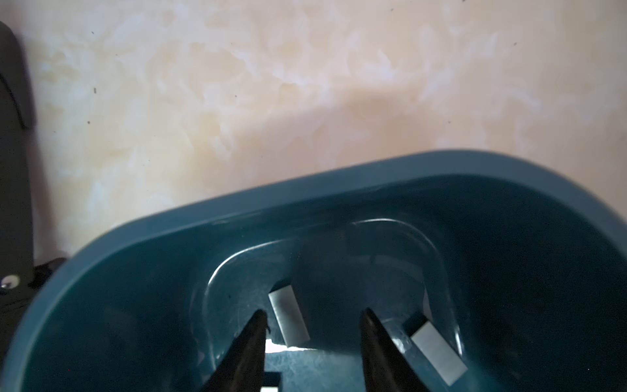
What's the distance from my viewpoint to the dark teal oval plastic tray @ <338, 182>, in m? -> 0.05 m
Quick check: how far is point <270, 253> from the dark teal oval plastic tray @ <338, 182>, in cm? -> 7 cm
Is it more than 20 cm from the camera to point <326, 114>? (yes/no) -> no
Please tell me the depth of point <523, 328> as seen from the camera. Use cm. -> 8 cm
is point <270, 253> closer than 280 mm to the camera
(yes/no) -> yes
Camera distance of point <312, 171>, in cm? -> 12 cm
